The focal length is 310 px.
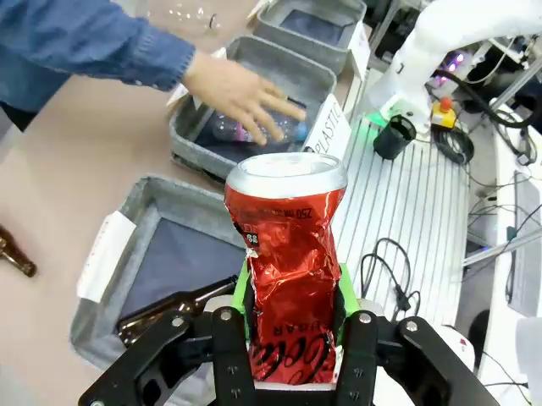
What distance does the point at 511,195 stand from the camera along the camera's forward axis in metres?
0.70

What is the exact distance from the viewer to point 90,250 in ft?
1.48

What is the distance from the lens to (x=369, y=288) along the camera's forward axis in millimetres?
649

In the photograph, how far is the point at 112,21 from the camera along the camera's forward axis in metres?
0.30

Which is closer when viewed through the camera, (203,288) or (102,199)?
(203,288)

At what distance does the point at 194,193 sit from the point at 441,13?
637 millimetres

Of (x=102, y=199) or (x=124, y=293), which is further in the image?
(x=102, y=199)

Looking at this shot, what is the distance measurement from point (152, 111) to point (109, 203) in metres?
0.21

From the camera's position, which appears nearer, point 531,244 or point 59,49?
point 59,49

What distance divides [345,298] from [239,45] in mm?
577

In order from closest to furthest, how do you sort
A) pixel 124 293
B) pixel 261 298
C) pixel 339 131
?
pixel 261 298
pixel 124 293
pixel 339 131

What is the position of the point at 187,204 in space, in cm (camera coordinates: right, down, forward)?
(-13.2, -0.5, 47.1)

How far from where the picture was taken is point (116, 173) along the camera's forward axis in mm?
505

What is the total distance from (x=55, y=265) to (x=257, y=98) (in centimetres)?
43.0

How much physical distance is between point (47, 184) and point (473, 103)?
2716 mm

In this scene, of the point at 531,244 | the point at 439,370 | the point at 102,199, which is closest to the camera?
the point at 439,370

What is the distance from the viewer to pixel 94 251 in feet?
1.26

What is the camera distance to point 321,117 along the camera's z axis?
0.51 metres

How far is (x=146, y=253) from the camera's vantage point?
0.46 meters

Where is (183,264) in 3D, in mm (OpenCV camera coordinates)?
(-140, 90, 469)

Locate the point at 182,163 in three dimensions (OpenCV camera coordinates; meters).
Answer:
(-0.158, -0.078, 0.526)

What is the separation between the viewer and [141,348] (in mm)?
91

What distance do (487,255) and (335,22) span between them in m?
0.75
